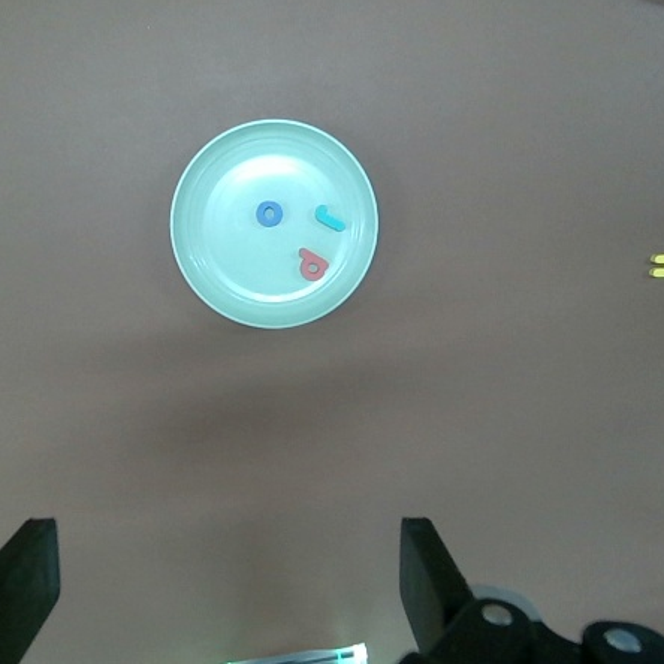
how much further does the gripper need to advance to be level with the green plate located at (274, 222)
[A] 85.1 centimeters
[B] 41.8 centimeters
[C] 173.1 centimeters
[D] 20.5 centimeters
[B] 41.8 centimeters
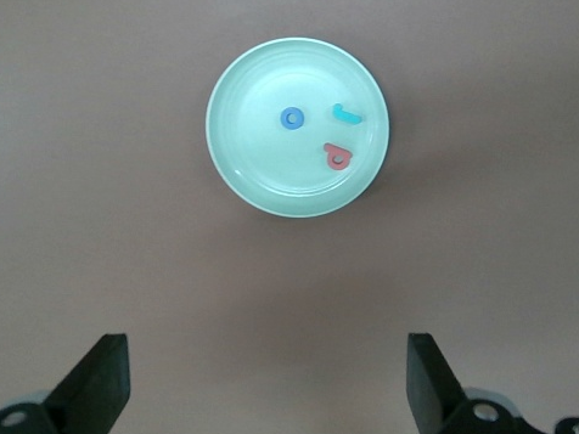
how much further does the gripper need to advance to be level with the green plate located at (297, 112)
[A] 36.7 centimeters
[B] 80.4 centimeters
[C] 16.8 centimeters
[A] 36.7 centimeters
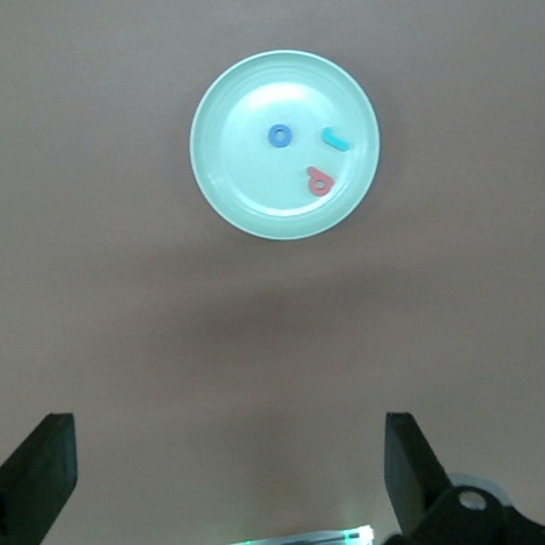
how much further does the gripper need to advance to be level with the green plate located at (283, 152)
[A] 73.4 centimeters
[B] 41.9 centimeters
[B] 41.9 centimeters
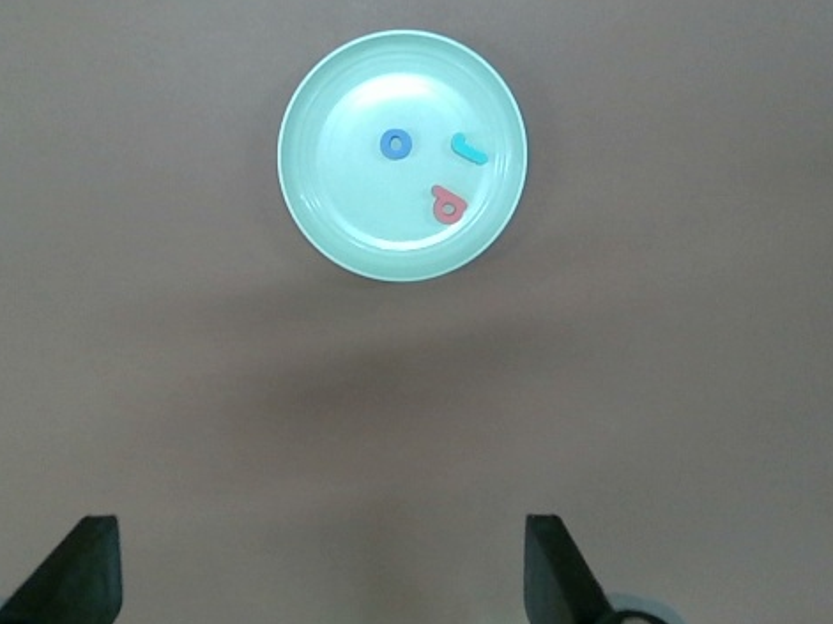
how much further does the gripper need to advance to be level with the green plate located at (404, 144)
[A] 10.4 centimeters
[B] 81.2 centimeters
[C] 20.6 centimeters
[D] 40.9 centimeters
[D] 40.9 centimeters
